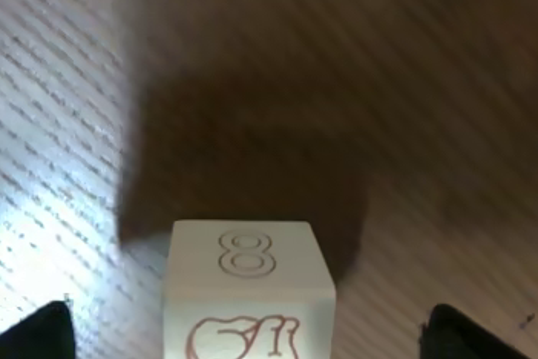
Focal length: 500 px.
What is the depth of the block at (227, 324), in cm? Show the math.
True size: about 2.8 cm
Endpoints: (164, 324), (331, 324)
Size in the image = 331 - 164 = 167 px
Depth = focal length * true size / size in the image = 500 * 2.8 / 167 = 8.4 cm
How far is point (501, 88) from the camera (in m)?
0.106
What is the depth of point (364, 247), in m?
0.116
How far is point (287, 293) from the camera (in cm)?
8.4
